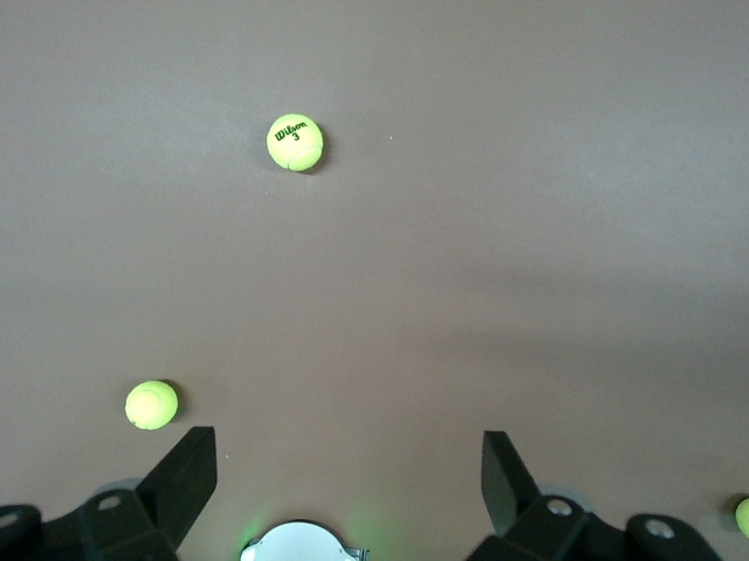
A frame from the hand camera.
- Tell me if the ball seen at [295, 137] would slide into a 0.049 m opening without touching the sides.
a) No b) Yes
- a
